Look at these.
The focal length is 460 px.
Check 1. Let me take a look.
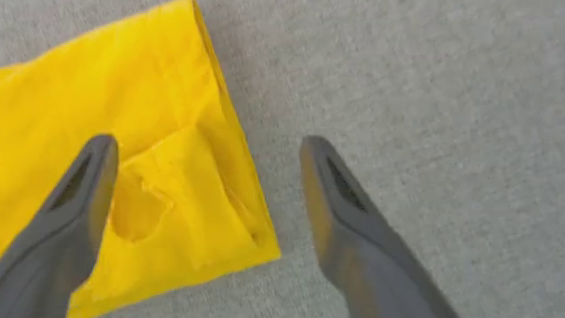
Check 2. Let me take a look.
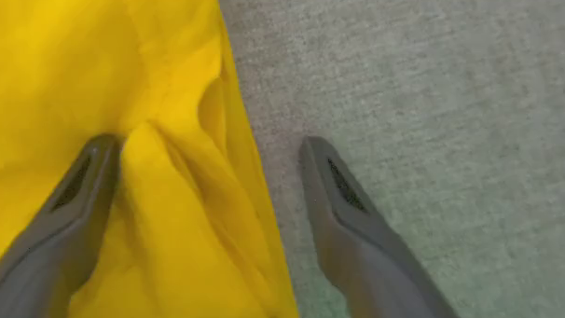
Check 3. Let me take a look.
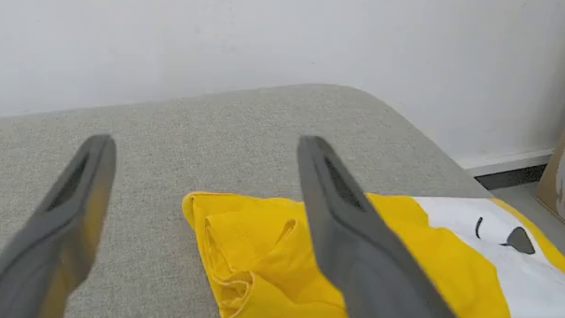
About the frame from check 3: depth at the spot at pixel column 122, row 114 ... 43 cm
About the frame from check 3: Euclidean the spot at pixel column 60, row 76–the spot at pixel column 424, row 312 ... 58 cm
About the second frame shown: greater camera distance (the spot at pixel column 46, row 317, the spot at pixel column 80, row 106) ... the spot at pixel column 80, row 106
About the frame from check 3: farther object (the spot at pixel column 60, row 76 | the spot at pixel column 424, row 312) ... the spot at pixel column 60, row 76
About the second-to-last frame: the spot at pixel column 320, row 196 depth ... 9 cm
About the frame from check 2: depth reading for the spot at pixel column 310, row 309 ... 10 cm
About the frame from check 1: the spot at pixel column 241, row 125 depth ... 17 cm
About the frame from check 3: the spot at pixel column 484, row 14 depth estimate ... 71 cm
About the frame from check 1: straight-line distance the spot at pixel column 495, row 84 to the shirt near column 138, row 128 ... 12 cm
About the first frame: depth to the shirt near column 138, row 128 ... 15 cm
